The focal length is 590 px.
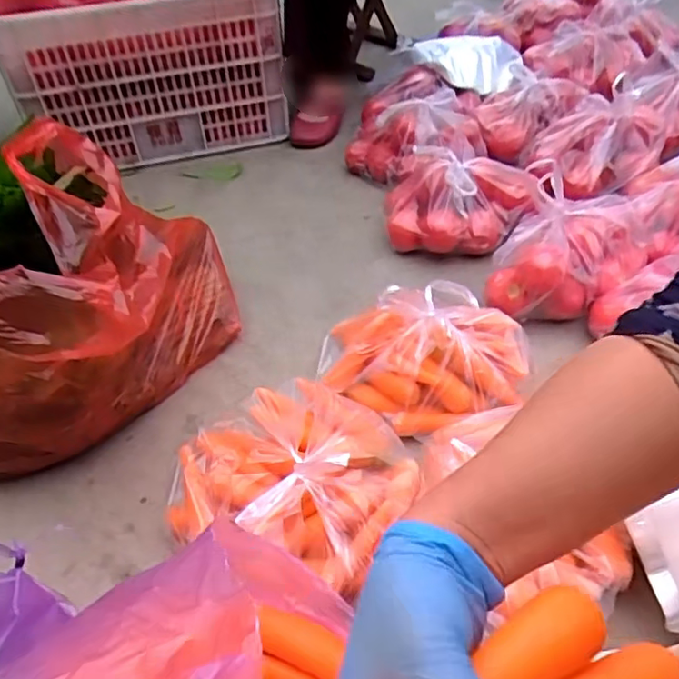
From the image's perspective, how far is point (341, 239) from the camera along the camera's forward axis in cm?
103.0

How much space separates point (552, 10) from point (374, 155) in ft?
1.807

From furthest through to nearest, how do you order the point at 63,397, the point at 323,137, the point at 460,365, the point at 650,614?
the point at 323,137, the point at 460,365, the point at 63,397, the point at 650,614

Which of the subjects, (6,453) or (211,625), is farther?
(6,453)

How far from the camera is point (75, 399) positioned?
624 millimetres

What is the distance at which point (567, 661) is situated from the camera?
230 mm

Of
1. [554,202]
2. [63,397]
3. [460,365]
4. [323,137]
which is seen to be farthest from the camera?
[323,137]

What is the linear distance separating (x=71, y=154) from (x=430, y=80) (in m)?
0.689

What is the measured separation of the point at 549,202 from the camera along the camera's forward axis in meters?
0.884

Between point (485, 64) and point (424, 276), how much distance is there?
19.23 inches

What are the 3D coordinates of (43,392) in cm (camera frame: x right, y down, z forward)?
(-30.1, 5.5, 59.9)

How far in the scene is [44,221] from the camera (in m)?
0.667

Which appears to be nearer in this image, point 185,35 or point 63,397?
point 63,397

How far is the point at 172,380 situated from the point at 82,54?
68.3 cm

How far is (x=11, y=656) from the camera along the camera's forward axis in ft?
1.303

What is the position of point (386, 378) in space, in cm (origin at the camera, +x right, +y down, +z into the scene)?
(5.9, 5.0, 73.4)

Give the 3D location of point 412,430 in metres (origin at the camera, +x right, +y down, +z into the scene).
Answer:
(0.089, 0.112, 0.717)

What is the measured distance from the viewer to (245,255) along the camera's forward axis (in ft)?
3.124

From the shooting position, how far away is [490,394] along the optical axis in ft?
2.379

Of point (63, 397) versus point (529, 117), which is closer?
point (63, 397)

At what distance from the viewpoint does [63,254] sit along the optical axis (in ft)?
2.150

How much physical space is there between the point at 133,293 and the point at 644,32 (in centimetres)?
121.7

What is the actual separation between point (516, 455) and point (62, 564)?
0.548 metres
